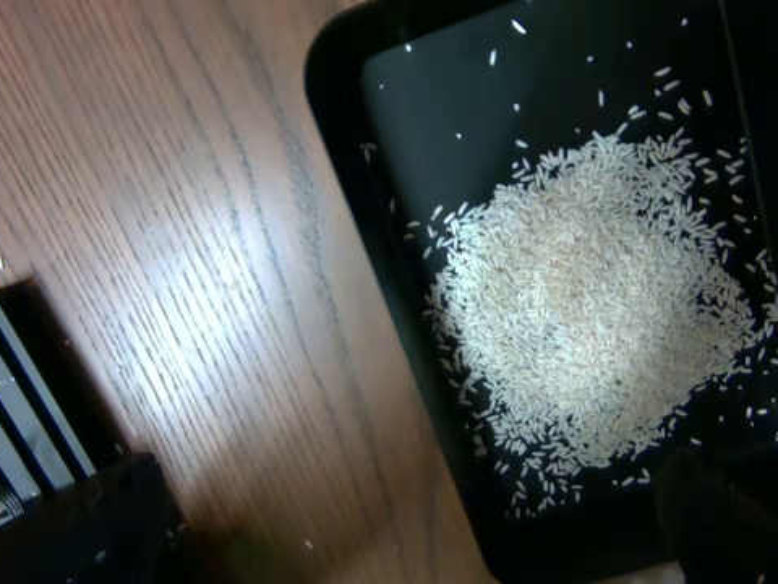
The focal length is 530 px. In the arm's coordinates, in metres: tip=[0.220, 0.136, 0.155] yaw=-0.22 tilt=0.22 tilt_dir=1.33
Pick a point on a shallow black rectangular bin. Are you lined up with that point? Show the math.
Shallow black rectangular bin: pixel (748, 46)
Where the gripper would land: (403, 283)
Gap right in the image ≈ 0.144 m
Gap up in the image ≈ 0.107 m
Image right, in the arm's axes = (cos(yaw), sin(yaw)) = (cos(-0.22), sin(-0.22)) = (0.976, -0.218)
Image up, in the arm's axes = (-sin(yaw), cos(yaw)) = (0.218, 0.976)
Move = gap right × image right + gap up × image up = 0.144 × (0.976, -0.218) + 0.107 × (0.218, 0.976) = (0.164, 0.073) m
New position = tip + move = (0.220, 0.136) + (0.164, 0.073) = (0.384, 0.209) m
Distance to move = √(0.164² + 0.073²) = 0.180 m
Lined up (within 0.02 m)? 0.180 ≥ 0.02, so no
